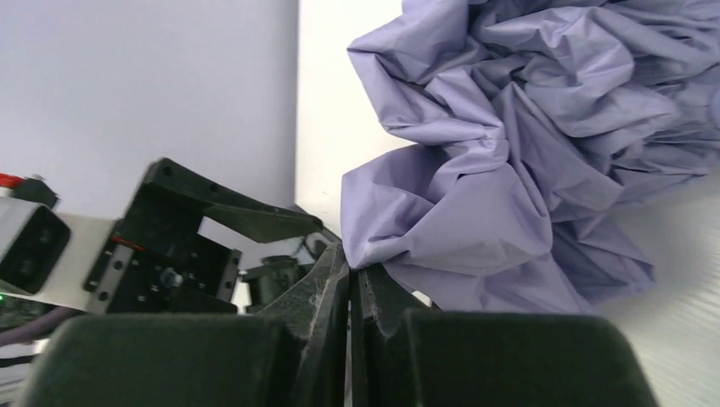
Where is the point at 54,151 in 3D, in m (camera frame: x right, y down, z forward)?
(-0.519, -0.087, 0.621)

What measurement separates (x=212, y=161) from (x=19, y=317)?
0.54 metres

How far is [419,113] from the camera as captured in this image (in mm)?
172

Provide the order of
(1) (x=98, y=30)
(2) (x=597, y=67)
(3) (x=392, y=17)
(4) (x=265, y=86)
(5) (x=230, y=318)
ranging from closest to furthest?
(5) (x=230, y=318)
(2) (x=597, y=67)
(3) (x=392, y=17)
(1) (x=98, y=30)
(4) (x=265, y=86)

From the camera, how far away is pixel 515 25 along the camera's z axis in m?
0.16

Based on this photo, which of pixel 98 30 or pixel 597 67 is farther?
pixel 98 30

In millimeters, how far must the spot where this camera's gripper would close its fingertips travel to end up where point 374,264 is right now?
36

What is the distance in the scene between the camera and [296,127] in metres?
0.81

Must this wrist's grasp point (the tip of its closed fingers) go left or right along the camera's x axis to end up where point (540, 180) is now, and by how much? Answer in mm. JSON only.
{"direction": "right", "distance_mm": 87}

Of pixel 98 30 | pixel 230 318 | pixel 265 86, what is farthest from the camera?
pixel 265 86

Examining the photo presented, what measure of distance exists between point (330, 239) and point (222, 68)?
400mm

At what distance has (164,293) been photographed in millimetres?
243

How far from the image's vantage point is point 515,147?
16.7 cm

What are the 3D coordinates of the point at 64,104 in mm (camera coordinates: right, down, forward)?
(-495, -165, 612)

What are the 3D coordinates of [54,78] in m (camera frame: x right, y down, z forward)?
(-0.499, -0.204, 0.598)

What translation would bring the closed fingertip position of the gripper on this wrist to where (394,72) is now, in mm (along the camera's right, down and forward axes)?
(21, -84, 37)

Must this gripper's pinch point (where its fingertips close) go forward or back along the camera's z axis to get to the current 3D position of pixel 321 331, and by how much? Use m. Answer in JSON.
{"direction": "back", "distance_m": 0.082}

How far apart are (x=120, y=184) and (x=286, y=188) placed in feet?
1.06

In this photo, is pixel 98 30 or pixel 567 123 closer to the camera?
pixel 567 123

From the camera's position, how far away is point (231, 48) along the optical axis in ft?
2.33

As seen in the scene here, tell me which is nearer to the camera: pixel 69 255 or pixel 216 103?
pixel 69 255

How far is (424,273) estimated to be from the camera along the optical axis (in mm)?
132

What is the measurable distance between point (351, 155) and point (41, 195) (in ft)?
1.31

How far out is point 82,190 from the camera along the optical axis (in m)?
0.65

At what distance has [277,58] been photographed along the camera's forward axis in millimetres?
756

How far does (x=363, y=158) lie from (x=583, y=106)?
0.38 metres

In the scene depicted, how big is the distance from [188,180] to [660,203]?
0.30m
